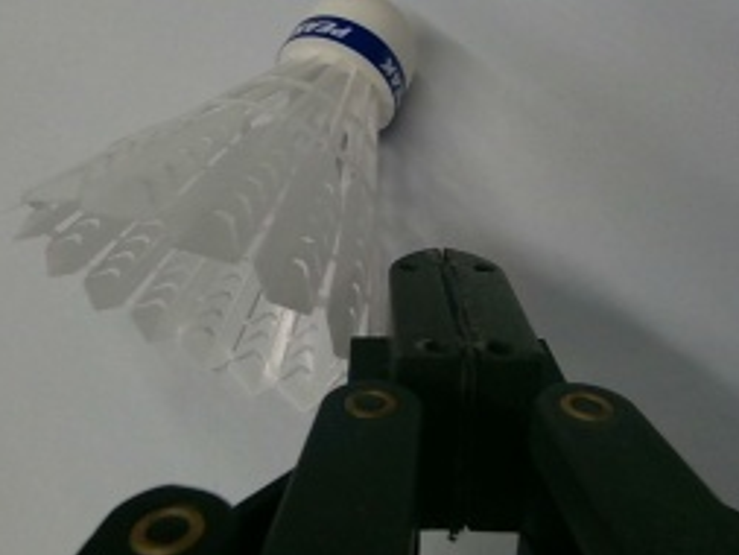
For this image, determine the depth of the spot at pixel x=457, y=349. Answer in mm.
Maybe 76 mm.

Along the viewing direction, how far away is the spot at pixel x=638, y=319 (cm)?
I'd estimate 10.6 cm.

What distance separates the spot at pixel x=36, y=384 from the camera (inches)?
5.9 in or so.

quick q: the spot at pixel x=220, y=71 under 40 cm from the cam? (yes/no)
Yes

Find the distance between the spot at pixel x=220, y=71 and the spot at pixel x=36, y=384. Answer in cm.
Straight line: 8.7 cm.

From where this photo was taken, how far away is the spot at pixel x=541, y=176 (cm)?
I'd estimate 11.9 cm.

